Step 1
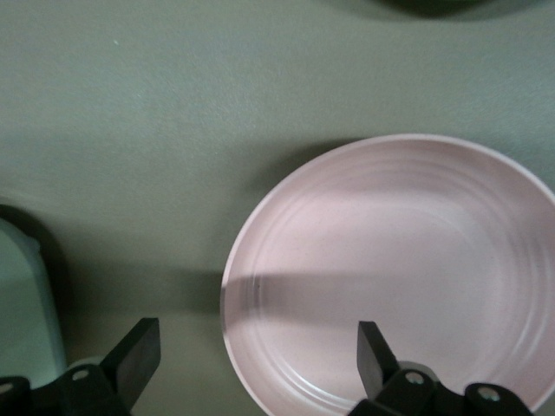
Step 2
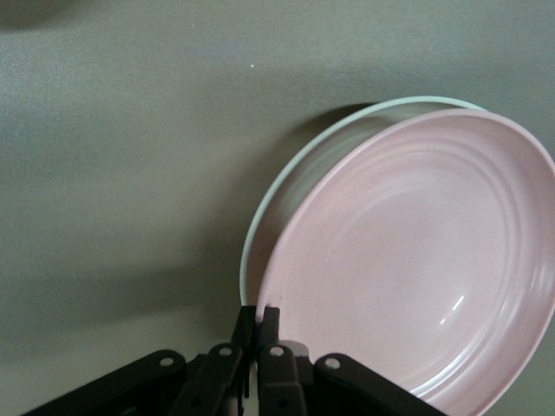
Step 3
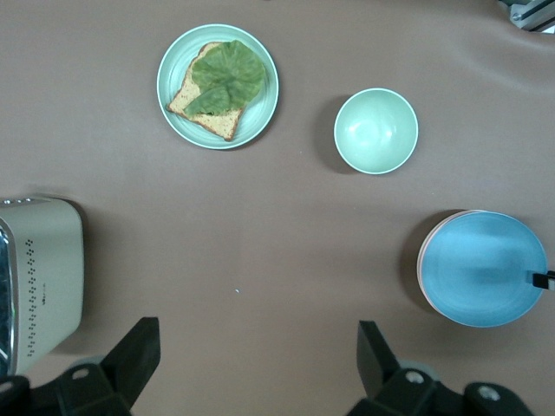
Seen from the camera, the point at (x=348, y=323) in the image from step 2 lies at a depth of 17.9 cm.
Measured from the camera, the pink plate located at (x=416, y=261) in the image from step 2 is 18.5 cm away.
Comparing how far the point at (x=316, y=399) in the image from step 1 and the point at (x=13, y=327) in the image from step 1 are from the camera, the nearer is the point at (x=13, y=327) in the image from step 1.
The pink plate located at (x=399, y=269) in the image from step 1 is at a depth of 20.3 cm.
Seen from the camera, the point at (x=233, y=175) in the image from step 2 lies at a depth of 18.3 cm.
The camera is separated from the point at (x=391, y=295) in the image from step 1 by 20.7 cm.
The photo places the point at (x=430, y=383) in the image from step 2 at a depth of 20.2 cm.
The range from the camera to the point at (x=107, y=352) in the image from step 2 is 20.2 cm.
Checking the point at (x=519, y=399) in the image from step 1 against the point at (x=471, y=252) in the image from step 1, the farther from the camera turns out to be the point at (x=471, y=252) in the image from step 1.
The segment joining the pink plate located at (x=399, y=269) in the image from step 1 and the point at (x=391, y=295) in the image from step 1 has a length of 1.8 cm.
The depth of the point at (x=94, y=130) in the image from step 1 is 19.4 cm.
